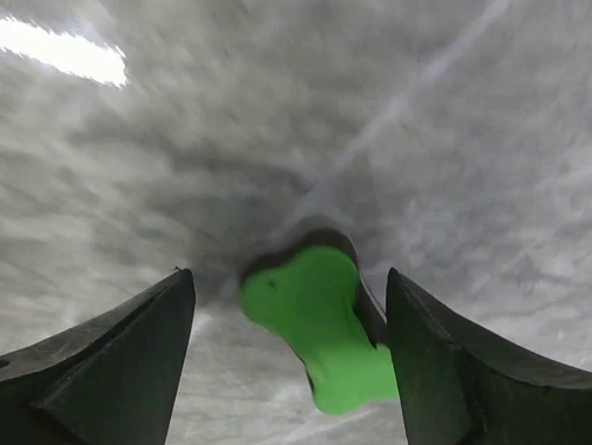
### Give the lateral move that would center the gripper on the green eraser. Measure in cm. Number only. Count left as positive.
-0.5

